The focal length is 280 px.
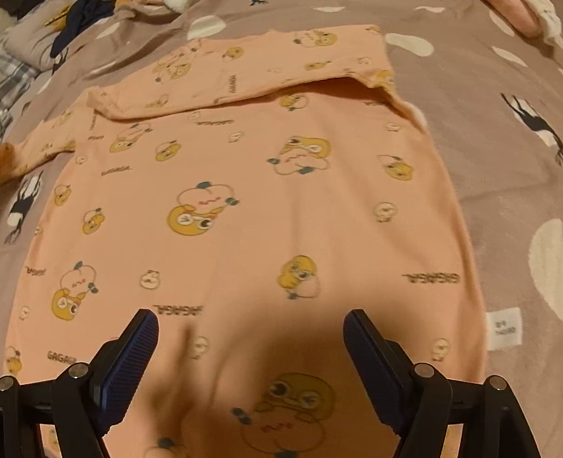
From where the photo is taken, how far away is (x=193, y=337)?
0.446ft

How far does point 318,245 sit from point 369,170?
0.214 feet

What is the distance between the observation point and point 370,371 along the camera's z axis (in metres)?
0.084

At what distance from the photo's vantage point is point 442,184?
0.545 ft

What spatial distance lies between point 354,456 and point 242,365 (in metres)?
0.073

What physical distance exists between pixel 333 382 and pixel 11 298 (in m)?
0.270

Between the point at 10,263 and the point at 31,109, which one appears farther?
the point at 31,109

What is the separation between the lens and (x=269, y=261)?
0.508 feet

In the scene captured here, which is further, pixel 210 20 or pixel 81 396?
pixel 210 20

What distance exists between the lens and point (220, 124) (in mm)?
226

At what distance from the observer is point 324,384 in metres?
0.118

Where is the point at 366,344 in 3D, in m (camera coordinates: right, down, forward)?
(0.030, 0.039, 0.090)

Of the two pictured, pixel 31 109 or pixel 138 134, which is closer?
pixel 138 134

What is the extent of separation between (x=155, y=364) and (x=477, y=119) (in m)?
0.309

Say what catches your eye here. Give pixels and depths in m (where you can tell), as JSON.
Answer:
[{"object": "small peach shirt", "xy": [253, 221], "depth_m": 0.170}, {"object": "mauve bedspread", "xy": [506, 128]}]

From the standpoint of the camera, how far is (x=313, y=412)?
112 mm

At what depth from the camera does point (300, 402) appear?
0.376 feet

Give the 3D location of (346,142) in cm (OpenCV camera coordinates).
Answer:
(4.7, -6.2, 19.5)
